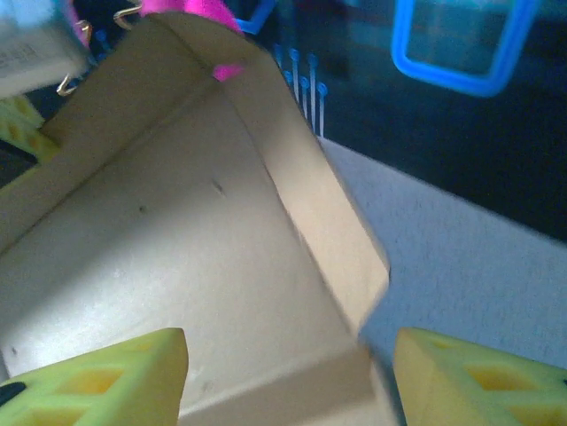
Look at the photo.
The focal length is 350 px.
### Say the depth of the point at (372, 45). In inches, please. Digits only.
16.9

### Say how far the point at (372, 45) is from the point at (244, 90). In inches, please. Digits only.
12.3

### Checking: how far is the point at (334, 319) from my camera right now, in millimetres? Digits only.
176

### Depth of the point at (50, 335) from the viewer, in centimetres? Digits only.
25.1

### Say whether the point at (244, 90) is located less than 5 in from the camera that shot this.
No

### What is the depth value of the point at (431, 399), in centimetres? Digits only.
7.1

